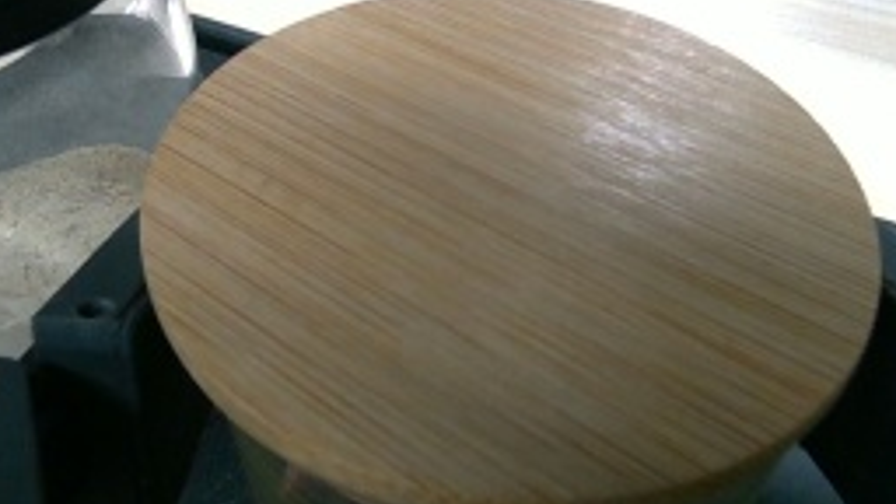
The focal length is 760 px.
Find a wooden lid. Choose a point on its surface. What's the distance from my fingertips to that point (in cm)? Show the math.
Where the fingertips would meet: at (476, 232), depth ≈ 11.2 cm
Wooden lid: at (512, 260), depth ≈ 5.9 cm
Forward = object depth − fingertip depth = 5.9 − 11.2 = -5.3 cm
Right of the fingertips ≈ -0.2 cm
Down from the fingertips ≈ -0.2 cm
Distance = √(forward² + right² + down²) = √((-5.3)² + (-0.2)² + (-0.2)²) = 5.3 cm
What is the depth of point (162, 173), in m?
0.07
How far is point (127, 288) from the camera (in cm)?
7.0
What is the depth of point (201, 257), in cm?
6.0
